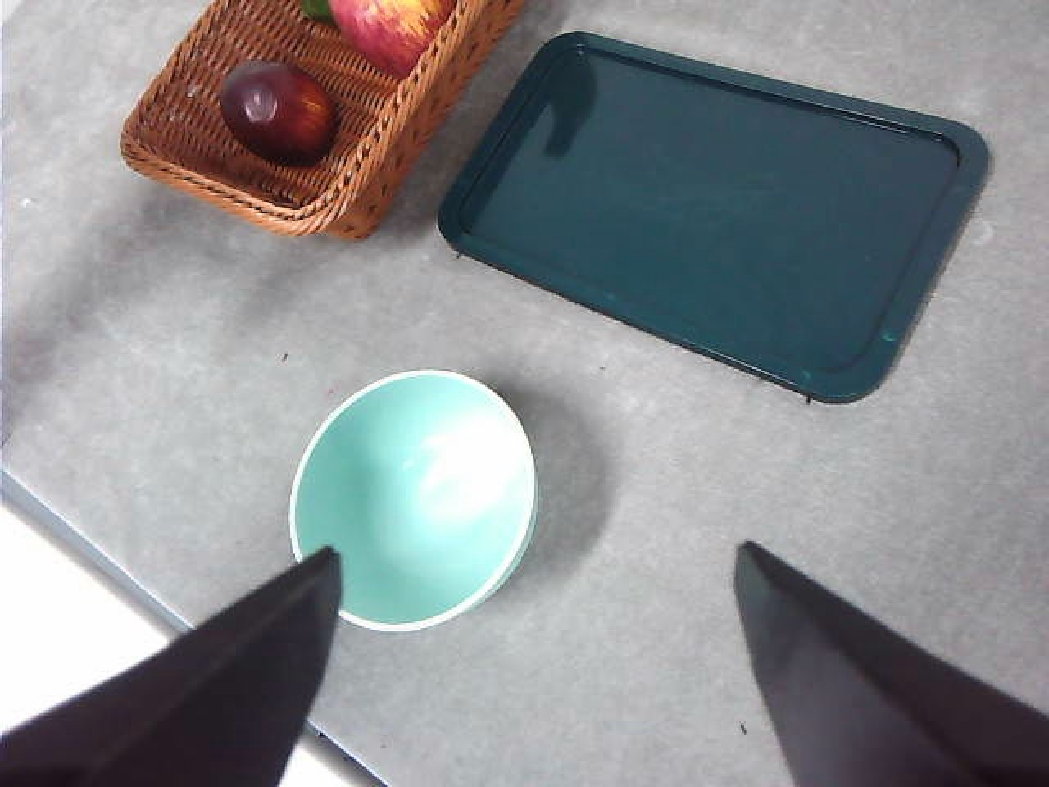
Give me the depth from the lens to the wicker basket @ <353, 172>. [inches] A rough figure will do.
16 inches
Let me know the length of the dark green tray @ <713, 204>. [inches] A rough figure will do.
11 inches
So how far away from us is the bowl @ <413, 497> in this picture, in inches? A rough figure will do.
15 inches
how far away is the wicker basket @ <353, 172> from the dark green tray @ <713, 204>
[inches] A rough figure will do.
8 inches
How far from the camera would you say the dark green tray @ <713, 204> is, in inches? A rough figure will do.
16 inches
